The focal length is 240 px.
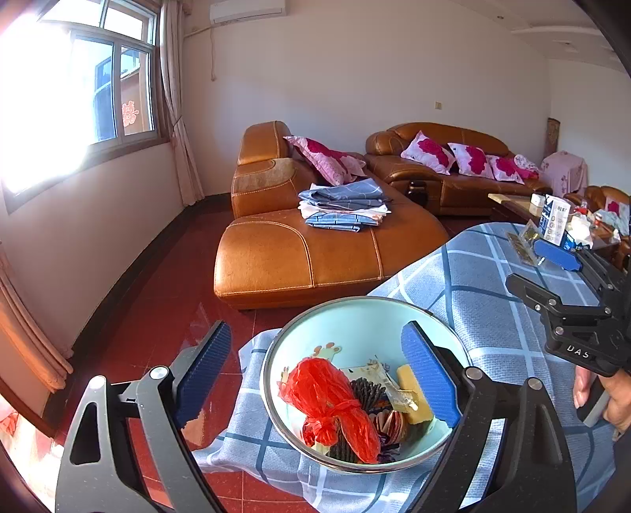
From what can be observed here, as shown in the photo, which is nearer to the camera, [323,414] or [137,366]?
[323,414]

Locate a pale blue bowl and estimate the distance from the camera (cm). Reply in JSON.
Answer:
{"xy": [355, 324], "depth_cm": 32.3}

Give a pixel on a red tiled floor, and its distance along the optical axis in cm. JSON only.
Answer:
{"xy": [158, 300], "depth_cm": 122.6}

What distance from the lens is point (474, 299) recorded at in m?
0.27

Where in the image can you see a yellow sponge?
[413,384]

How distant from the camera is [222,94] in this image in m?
1.99

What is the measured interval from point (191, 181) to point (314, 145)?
5.024ft

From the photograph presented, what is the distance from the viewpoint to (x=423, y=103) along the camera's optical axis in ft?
7.22

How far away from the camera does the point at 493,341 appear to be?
0.677 ft

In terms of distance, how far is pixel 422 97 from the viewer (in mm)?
2162

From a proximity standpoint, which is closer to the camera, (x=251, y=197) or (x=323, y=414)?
(x=323, y=414)

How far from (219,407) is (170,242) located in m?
1.63

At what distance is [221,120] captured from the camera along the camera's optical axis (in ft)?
7.00

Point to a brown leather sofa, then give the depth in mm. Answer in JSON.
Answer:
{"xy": [316, 245], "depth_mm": 904}

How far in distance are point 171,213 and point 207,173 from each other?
2.166ft

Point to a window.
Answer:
(79,99)

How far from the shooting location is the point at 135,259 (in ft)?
4.71

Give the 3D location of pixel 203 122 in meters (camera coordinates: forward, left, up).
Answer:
(2.111, 1.203, 1.455)

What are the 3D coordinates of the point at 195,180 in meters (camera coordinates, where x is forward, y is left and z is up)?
(2.268, 1.276, 0.832)

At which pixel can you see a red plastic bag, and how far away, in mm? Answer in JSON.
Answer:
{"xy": [331, 399], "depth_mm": 221}

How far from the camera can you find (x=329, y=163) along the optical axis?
55.00 inches

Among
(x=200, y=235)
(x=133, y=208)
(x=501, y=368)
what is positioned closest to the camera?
(x=501, y=368)

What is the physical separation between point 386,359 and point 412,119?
9.216ft
